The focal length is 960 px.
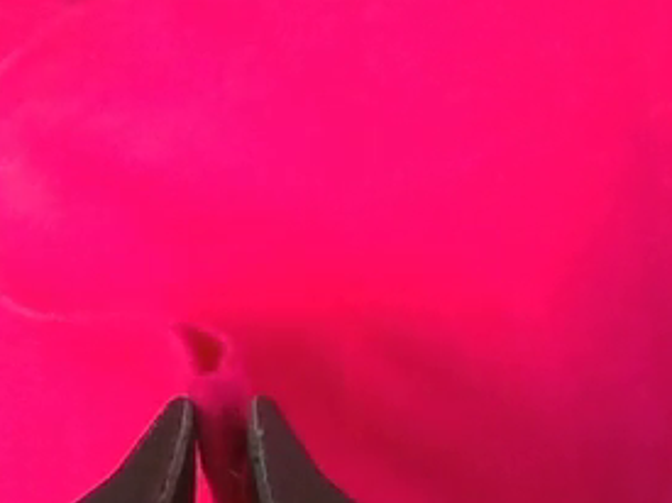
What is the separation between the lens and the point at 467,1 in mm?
209

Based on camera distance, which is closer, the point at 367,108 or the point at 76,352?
the point at 367,108

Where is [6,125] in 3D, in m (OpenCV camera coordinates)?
(-0.093, -0.036, 0.264)

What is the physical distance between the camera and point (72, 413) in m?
0.228

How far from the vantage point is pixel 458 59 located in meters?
0.206

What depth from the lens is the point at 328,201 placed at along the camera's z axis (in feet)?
0.691

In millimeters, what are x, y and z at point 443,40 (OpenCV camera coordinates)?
(22, -45, 209)

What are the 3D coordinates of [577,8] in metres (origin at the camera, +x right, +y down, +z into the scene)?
(0.047, -0.048, 0.198)

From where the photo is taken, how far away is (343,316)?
20.2 cm

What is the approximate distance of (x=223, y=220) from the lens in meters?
0.221

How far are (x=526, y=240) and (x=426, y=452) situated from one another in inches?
1.76

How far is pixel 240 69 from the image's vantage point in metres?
0.232

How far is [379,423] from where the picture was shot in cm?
19.2

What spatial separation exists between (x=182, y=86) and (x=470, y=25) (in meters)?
0.073

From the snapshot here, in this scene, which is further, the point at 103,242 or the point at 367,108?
the point at 103,242

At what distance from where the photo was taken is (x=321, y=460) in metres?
0.195

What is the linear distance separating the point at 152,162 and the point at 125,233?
19mm

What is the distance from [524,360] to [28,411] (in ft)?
0.411

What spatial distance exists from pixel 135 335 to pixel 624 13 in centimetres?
12.6

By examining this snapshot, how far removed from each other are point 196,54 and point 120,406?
8.9cm
